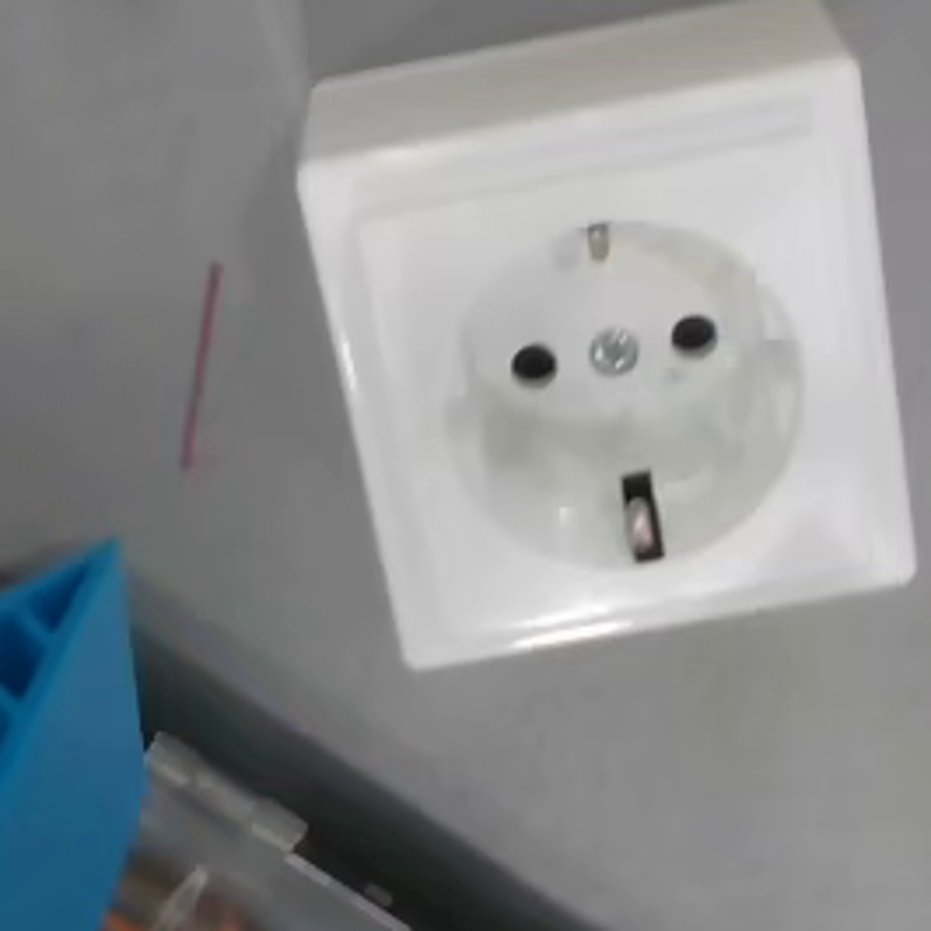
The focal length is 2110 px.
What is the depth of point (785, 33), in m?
0.241
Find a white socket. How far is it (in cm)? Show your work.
Pixel: (596, 257)
Opposite edges: (561, 40), (667, 622)
Size in the image = √((667 - 561)² + (622 - 40)²) = 592 px
Real size ≈ 7.1 cm
Distance from the camera = focal length · real size / size in the image = 2110 · 7.1 / 592 = 25.3 cm
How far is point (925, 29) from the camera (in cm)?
26.8
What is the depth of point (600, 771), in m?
0.310
